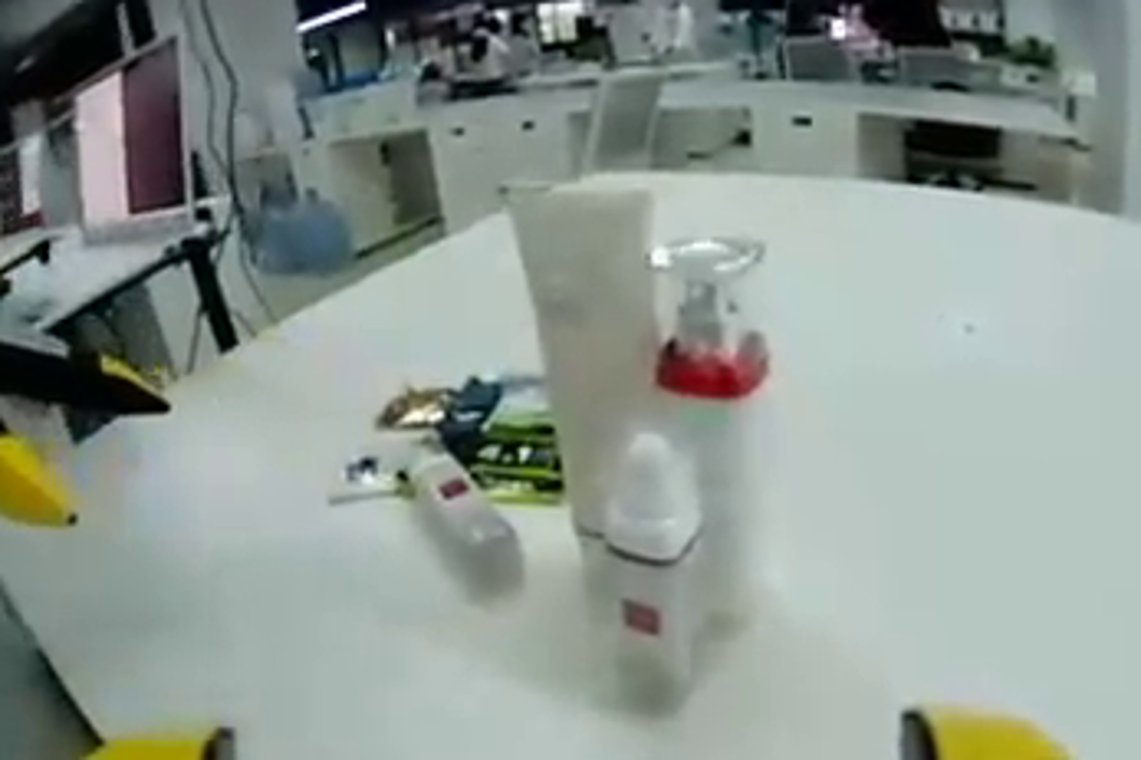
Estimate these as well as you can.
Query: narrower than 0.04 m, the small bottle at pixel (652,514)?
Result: Yes.
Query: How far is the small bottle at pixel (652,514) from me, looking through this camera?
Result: Maybe 22.1 cm.
